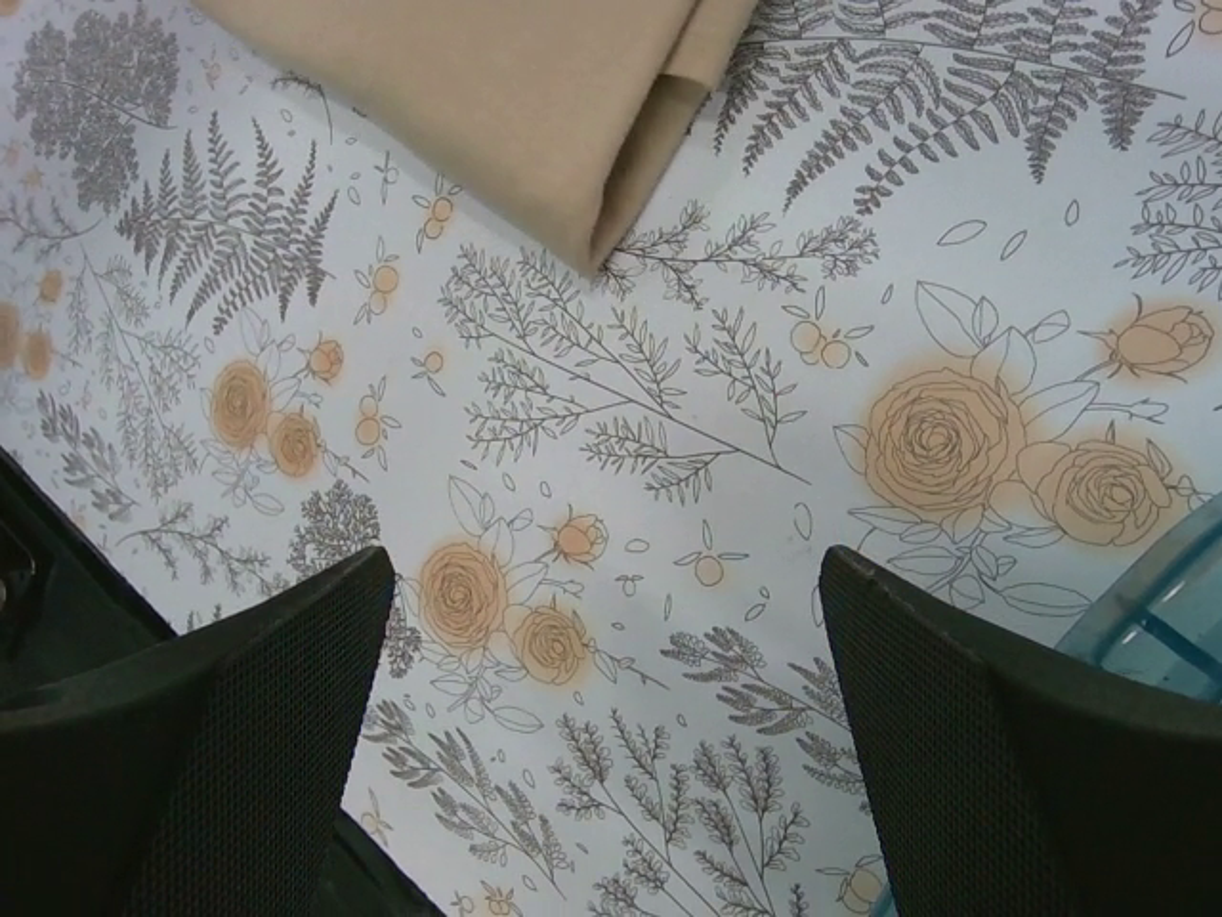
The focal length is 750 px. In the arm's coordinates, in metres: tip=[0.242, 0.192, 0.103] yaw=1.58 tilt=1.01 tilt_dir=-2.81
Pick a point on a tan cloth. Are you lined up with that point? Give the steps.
Tan cloth: at (554, 106)
Spot straight below the gripper: (744, 545)
Error right in the image: about -0.049 m
Error up in the image: about 0.136 m
Image right, in the arm's axes = (cos(yaw), sin(yaw)) = (cos(1.58), sin(1.58)) = (-0.009, 1.000)
Image up, in the arm's axes = (-sin(yaw), cos(yaw)) = (-1.000, -0.009)
Move = error right * image right + error up * image up = -0.049 * (-0.009, 1.000) + 0.136 * (-1.000, -0.009) = (-0.136, -0.050) m
Target = tip + move = (0.242, 0.192) + (-0.136, -0.050) = (0.106, 0.142) m
Length of the move = sqrt((-0.136)^2 + (-0.050)^2) = 0.145 m
Lined up (within 0.02 m)? 0.145 >= 0.02, so no
